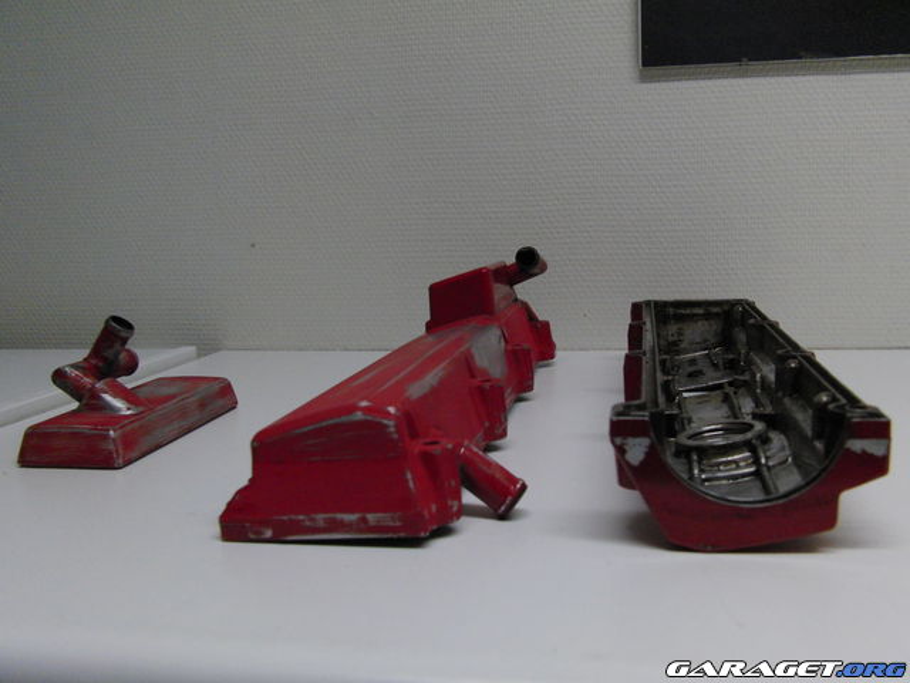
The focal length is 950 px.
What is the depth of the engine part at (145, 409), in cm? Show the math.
Endpoints: (17, 462), (236, 395)
True size ≈ 14.6 cm
Apparent size = √((236 - 17)² + (462 - 395)²) = 229 px
Distance = focal length · true size / apparent size = 950 · 14.6 / 229 = 60.6 cm
